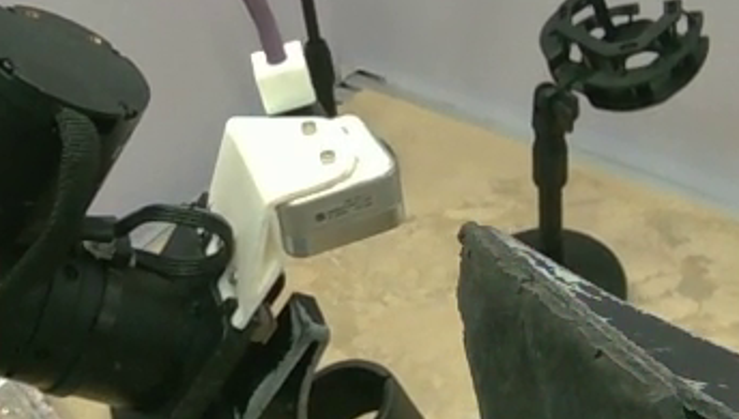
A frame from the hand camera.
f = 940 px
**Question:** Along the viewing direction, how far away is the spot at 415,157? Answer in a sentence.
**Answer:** The camera sees the spot at 415,157 at a depth of 36.0 in.

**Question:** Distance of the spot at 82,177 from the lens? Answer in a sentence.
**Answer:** Judging by eye, the spot at 82,177 is 10.4 in from the camera.

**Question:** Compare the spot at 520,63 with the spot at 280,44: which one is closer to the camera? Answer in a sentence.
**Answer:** Between the spot at 280,44 and the spot at 520,63, the nearer to the camera turns out to be the spot at 280,44.

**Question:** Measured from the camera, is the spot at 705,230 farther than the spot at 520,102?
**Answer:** No

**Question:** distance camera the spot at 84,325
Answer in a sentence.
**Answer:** From the lens, the spot at 84,325 is about 12.0 in away.

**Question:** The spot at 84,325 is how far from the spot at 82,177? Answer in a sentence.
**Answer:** The real-world distance between the spot at 82,177 and the spot at 84,325 is approximately 2.5 in.

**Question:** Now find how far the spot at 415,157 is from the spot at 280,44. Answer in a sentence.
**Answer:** The vector from the spot at 280,44 to the spot at 415,157 has a length of 23.3 in.

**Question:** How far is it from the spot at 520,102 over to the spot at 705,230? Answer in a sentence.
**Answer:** The estimated distance from the spot at 705,230 to the spot at 520,102 is 8.4 in.

